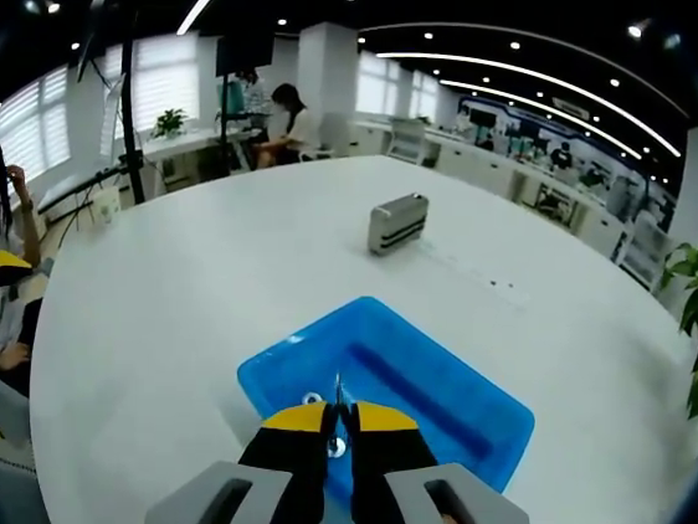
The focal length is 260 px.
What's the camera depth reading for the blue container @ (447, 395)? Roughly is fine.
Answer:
About 17cm
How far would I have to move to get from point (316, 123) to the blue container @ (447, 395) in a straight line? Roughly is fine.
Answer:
About 232cm
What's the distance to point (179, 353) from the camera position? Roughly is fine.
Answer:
About 20cm
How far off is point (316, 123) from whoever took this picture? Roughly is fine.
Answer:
About 206cm
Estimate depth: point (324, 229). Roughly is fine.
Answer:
About 42cm
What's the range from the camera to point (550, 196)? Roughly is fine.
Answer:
About 339cm
